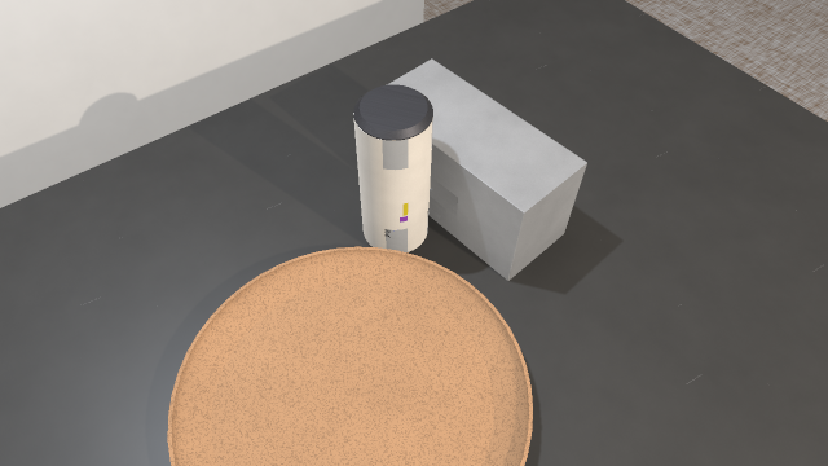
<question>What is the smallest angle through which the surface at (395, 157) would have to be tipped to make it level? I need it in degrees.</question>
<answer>90</answer>
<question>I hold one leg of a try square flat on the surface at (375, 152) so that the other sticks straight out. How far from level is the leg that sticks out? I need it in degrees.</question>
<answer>0</answer>
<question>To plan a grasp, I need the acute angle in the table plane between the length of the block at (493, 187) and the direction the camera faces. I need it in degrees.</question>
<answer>44</answer>
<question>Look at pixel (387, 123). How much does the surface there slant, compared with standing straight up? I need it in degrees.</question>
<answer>89</answer>
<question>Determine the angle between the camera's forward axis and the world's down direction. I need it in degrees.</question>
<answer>38</answer>
